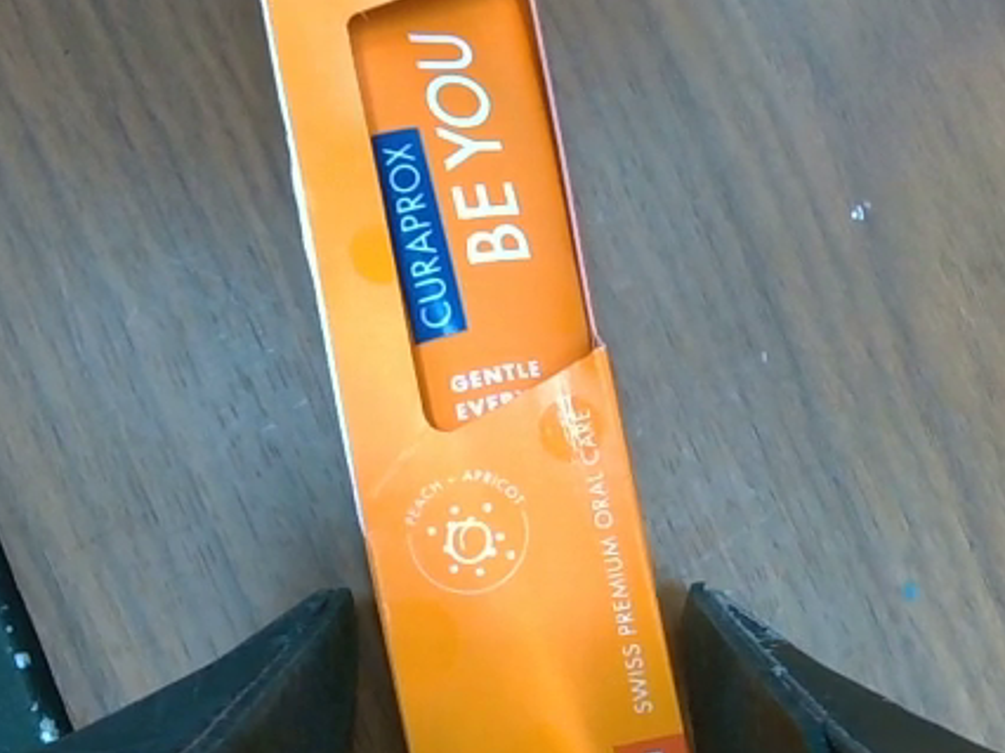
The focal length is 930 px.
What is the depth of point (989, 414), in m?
0.158
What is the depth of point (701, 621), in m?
0.135
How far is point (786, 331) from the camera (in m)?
0.158
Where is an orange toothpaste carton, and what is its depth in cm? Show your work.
Pixel: (470, 364)
Edges: (338, 398), (602, 345)
Size in pixels = √((602 − 338)² + (398 − 345)²) = 269 px
Physical size ≈ 3.8 cm
Distance from the camera = focal length × physical size / size in pixels = 930 × 3.8 / 269 = 13.1 cm
